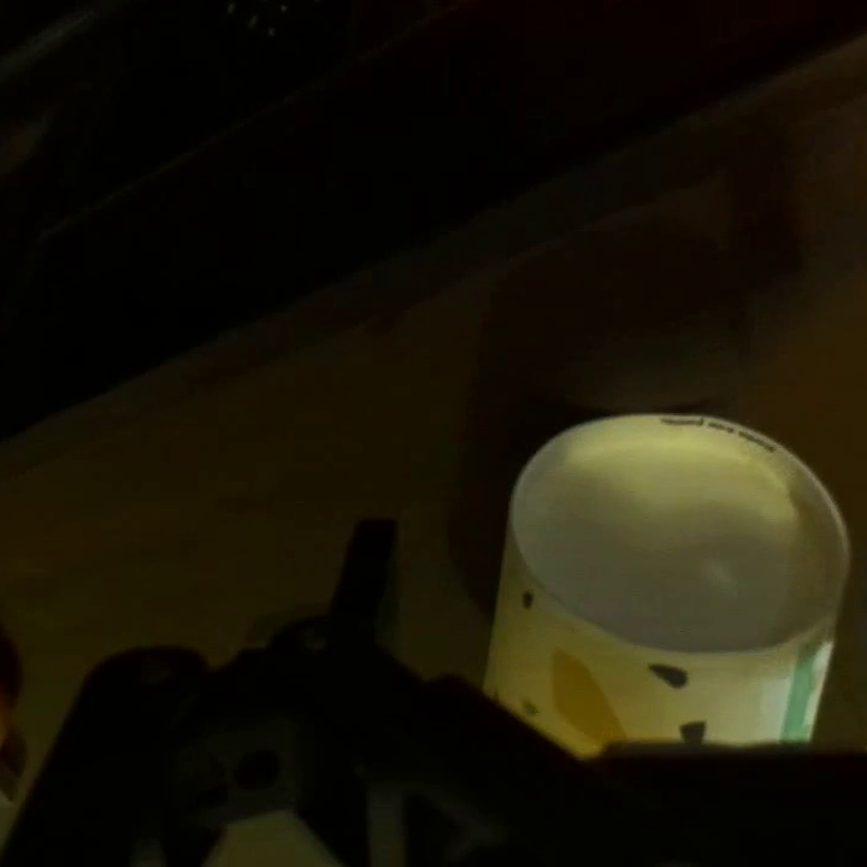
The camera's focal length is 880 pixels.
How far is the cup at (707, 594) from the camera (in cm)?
15.0
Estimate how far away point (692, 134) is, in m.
0.131
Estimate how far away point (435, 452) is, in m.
0.183
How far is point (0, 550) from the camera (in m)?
0.200
